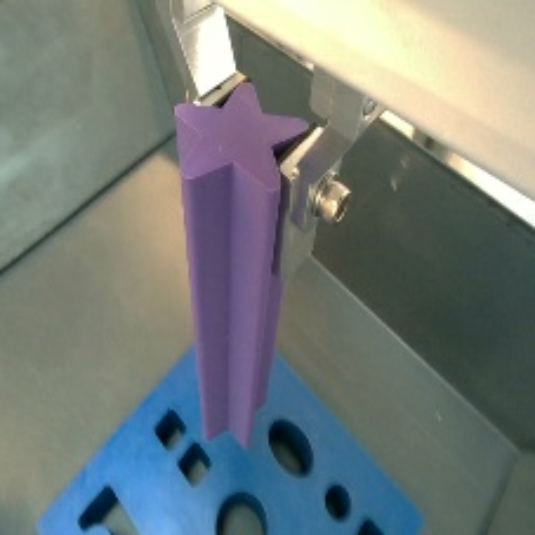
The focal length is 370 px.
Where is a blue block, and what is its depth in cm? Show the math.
Position in the image: (338, 529)
Edge pixels: (76, 478), (385, 478)
Apparent size = 385 − 76 = 309 px
Physical size ≈ 26.4 cm
Distance from the camera = focal length × physical size ÷ apparent size = 370 × 26.4 ÷ 309 = 31.6 cm
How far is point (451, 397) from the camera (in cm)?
39.8
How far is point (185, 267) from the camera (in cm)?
46.4
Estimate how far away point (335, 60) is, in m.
0.08
